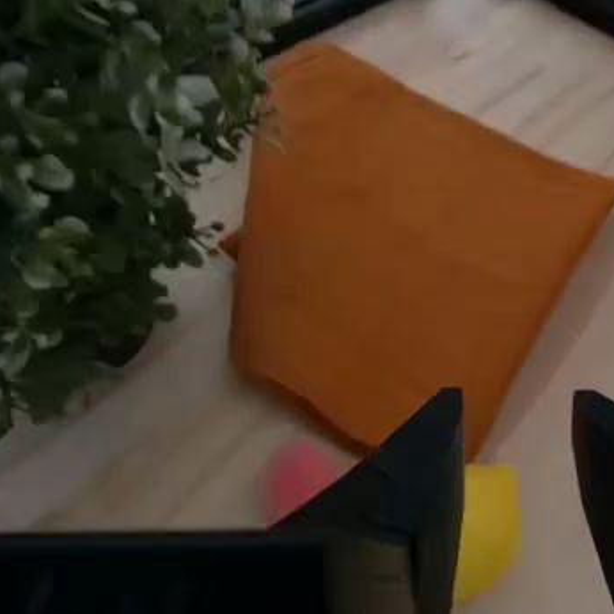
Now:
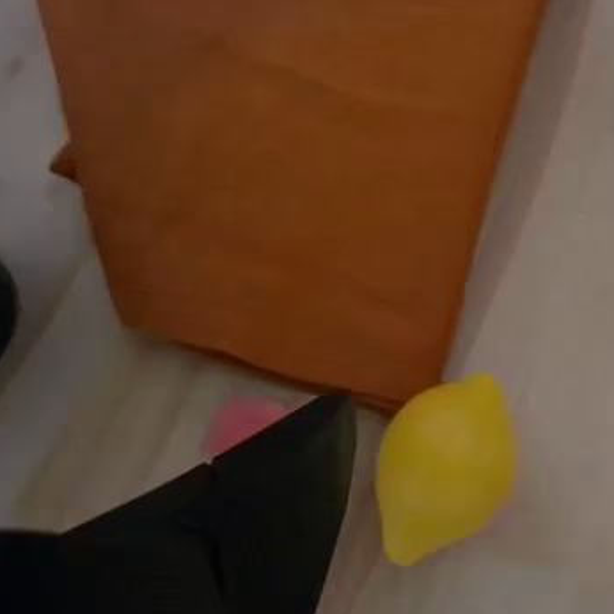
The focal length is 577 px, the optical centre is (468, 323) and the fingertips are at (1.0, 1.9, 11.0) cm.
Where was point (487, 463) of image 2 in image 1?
[498, 536]
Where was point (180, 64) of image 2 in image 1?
[331, 202]
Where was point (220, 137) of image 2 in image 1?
[343, 254]
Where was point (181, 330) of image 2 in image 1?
[276, 375]
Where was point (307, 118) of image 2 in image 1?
[409, 257]
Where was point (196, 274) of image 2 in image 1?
[297, 338]
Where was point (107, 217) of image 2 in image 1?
[249, 284]
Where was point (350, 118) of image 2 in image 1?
[440, 265]
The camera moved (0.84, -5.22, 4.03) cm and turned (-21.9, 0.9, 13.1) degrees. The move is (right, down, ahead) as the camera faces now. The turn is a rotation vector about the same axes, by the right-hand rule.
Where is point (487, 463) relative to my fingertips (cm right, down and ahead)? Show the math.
Same point in image 1: (498, 536)
Lens distortion: small
Without the rotation = (498, 536) rotated by (21.9, -0.9, -13.1) degrees = (508, 298)
Shift in y = 298 − 463 = -165 px
Pixels from centre = 298 − 323 = -25 px
Depth = (focal length × move down − pixels from centre × move ahead) / shift = (577 × (-5.22) − (-25) × 4.03) / (-165) = (-3011.94 − (-100.75)) / (-165) = -2911.19 / (-165) = 17.6 cm
Right of the camera = (x − centre x) × depth / focal length = (487 − 468) × 17.6 / 577 = 0.6 cm
Down from the camera = (y − centre y) × depth / focal length = (463 − 323) × 17.6 / 577 = 4.3 cm
Offset = (right, down, depth) − fingertips = (0.6, 4.3, 17.6) − (1.0, 1.9, 11.0) = (-0.4, 2.4, 6.6) cm
Between the fingers? no
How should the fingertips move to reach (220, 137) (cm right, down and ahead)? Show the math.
Same point in image 1: (343, 254)
Lens distortion: small
Without the rotation = (343, 254) rotated by (21.9, -0.9, -13.1) degrees = (276, 46)
Shift in y = 46 − 137 = -91 px
Pixels from centre = 46 − 323 = -277 px
Depth = (focal length × move down − pixels from centre × move ahead) / shift = (577 × (-5.22) − (-277) × 4.03) / (-91) = (-3011.94 − (-1116.31)) / (-91) = -1895.63 / (-91) = 20.8 cm
Right of the camera = (x − centre x) × depth / focal length = (220 − 468) × 20.8 / 577 = -8.9 cm
Down from the camera = (y − centre y) × depth / focal length = (137 − 323) × 20.8 / 577 = -6.7 cm
Offset = (right, down, depth) − fingertips = (-8.9, -6.7, 20.8) − (1.0, 1.9, 11.0) = (-9.9, -8.6, 9.8) cm
Between the fingers? no
